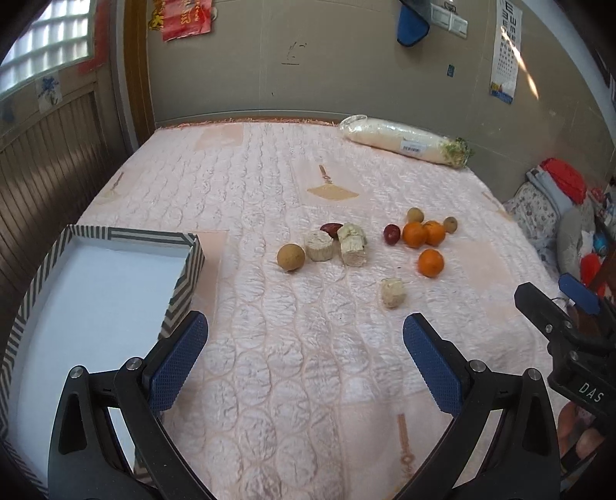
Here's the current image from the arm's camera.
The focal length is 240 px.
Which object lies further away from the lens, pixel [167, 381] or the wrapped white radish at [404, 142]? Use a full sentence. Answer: Of the pair pixel [167, 381] and the wrapped white radish at [404, 142], the one farther out is the wrapped white radish at [404, 142].
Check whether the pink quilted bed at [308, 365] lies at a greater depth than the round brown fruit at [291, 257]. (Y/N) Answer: N
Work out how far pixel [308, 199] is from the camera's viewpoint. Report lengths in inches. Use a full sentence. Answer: The distance from the camera to pixel [308, 199] comes out to 12.8 inches.
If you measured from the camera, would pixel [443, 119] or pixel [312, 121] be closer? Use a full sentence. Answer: Between pixel [443, 119] and pixel [312, 121], the lens is nearest to pixel [312, 121].
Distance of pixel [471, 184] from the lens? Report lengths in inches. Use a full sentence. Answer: The distance from the camera to pixel [471, 184] is 17.2 inches.
